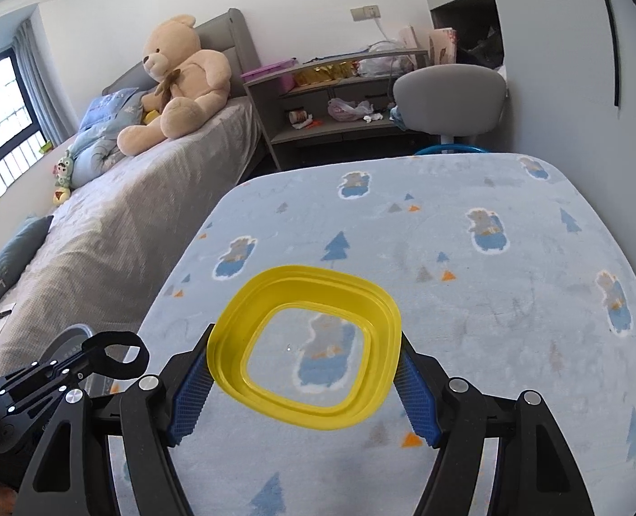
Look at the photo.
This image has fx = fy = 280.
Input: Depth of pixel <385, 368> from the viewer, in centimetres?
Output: Approx. 9.2 centimetres
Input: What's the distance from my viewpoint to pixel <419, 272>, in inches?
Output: Approx. 11.4 inches
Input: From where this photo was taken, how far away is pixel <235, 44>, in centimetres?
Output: Approx. 127.4 centimetres
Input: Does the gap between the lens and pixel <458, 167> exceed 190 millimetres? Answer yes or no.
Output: Yes
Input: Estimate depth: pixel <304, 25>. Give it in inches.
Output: Approx. 50.1 inches
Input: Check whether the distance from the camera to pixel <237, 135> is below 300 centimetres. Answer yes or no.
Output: Yes
